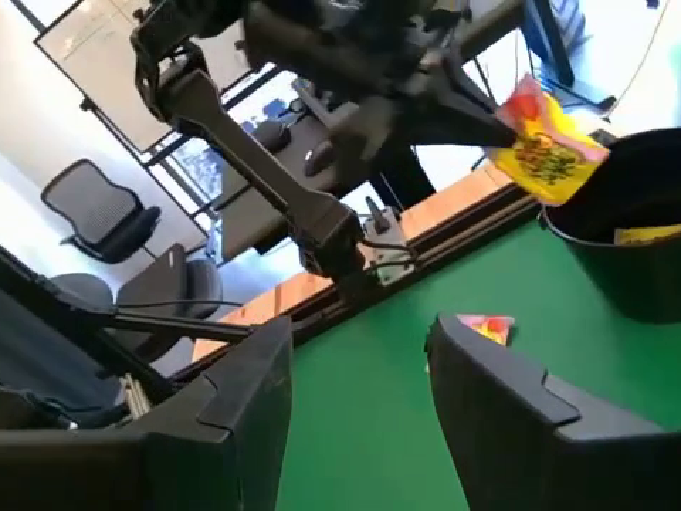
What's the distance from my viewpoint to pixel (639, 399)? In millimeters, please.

382

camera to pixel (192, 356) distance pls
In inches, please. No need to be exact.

32

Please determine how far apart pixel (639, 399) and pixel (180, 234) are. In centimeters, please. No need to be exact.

352

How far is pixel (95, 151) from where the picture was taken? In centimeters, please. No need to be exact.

322

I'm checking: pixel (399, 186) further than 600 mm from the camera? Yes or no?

yes

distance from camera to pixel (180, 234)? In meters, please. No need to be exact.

3.56

